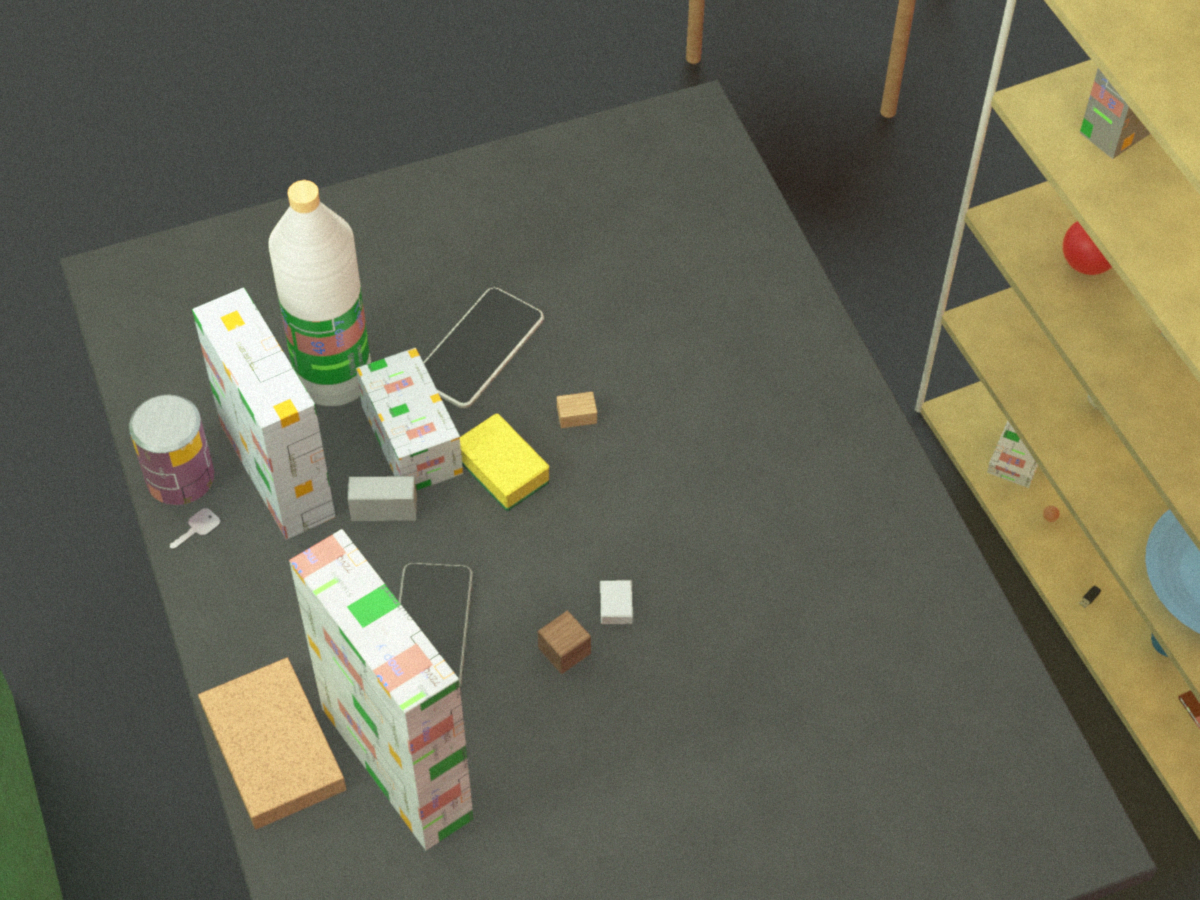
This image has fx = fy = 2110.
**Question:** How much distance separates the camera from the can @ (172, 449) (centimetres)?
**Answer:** Estimated at 220 centimeters.

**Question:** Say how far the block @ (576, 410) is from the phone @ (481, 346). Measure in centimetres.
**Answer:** I get 15 centimeters.

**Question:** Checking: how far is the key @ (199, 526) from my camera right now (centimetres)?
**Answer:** 227 centimeters from the camera.

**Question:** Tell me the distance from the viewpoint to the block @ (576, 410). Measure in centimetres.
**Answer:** It's roughly 233 centimeters from the lens.

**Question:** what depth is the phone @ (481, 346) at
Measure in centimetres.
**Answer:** The phone @ (481, 346) sits about 240 centimeters away.

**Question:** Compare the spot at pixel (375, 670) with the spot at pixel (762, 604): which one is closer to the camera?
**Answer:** The spot at pixel (375, 670), by the look of it.

